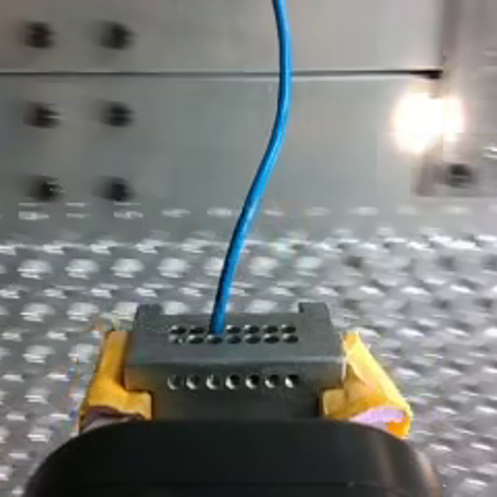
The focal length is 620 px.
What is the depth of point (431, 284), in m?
0.278
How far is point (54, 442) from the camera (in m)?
0.295
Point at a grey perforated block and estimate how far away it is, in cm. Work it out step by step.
Location: (253, 371)
Edges: (127, 360), (342, 360)
Span in the image = 342 - 127 = 215 px
Actual span ~ 4.1 cm
Depth = focal length * actual span / span in the image = 620 * 4.1 / 215 = 11.8 cm
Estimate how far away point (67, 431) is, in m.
0.294
